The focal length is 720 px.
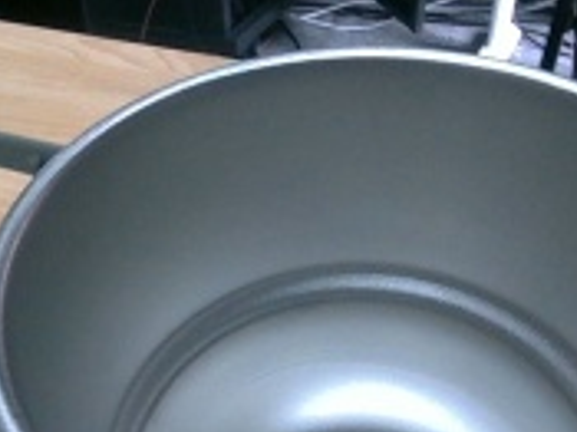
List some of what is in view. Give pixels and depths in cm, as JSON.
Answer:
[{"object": "bare steel cup", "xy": [400, 361], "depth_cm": 12.4}]

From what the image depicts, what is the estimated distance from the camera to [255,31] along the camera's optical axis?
178.0 centimetres

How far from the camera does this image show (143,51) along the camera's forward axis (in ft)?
1.52

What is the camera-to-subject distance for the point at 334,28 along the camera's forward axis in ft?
6.46

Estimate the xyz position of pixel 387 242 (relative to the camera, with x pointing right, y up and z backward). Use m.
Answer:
(0.016, -0.004, -0.114)

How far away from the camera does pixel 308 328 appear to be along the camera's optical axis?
4.80 inches

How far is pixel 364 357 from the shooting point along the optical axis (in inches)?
4.92

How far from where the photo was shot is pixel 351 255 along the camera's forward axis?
0.12 m

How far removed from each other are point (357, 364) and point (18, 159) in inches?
4.13

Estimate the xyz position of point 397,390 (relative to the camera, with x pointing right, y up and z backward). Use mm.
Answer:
(19, -31, -126)

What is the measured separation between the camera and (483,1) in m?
1.94

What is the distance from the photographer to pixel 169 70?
43.8 cm
